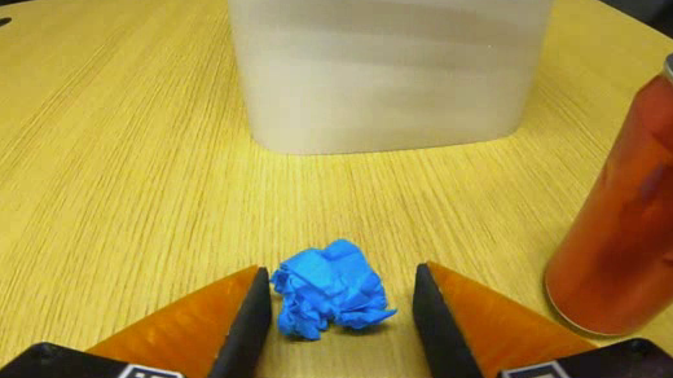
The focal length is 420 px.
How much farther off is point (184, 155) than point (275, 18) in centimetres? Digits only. 6.1
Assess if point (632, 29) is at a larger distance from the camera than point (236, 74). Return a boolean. true
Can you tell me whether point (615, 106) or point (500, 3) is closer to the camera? point (500, 3)
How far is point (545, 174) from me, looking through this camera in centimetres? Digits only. 22.4
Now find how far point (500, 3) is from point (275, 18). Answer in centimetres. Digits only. 11.3
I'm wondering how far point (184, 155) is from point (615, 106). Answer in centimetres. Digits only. 32.5
